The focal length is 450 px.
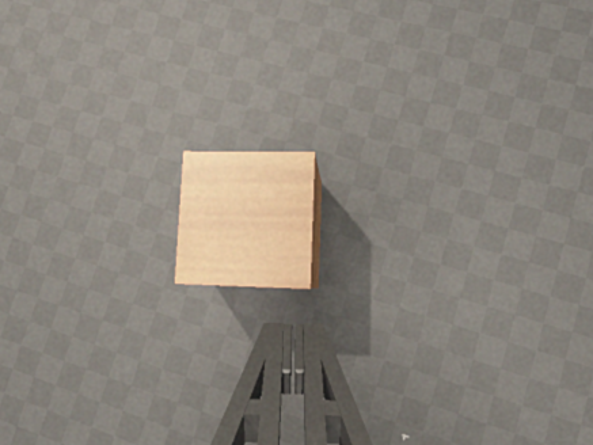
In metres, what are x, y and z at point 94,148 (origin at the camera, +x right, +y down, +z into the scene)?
(-0.093, -0.034, 0.209)

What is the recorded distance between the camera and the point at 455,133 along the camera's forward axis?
19.2cm

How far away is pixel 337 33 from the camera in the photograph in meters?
0.204

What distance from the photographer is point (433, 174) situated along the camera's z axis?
19.0 centimetres

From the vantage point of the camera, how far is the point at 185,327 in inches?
7.59

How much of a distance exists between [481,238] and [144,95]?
0.160m

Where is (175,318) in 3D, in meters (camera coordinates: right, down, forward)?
(-0.052, 0.041, 0.194)

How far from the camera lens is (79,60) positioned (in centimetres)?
21.6

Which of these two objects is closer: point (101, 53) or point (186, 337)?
point (186, 337)

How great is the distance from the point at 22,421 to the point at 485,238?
21.1 centimetres

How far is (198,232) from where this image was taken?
0.496 feet

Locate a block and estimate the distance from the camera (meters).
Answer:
(250, 220), 0.150 meters

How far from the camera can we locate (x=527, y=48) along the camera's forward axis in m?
0.194

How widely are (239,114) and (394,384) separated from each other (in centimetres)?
13.2

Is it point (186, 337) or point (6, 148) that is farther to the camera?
point (6, 148)

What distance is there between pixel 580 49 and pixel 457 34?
50 millimetres

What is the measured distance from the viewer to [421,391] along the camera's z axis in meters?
0.179
